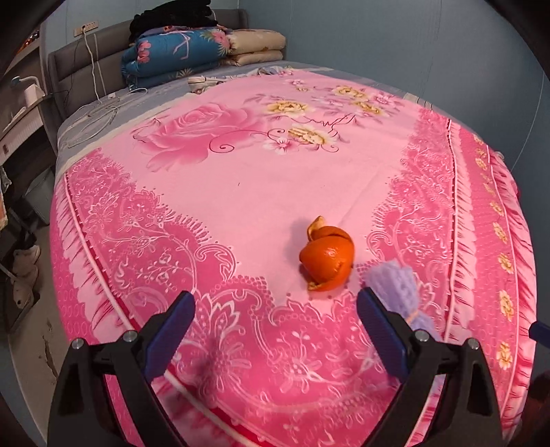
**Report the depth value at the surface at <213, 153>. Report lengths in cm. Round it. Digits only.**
33

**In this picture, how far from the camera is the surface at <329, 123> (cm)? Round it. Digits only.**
42

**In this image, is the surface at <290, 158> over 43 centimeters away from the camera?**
No.

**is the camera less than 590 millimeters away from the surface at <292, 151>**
Yes.

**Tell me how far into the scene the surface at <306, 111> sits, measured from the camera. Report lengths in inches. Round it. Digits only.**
18

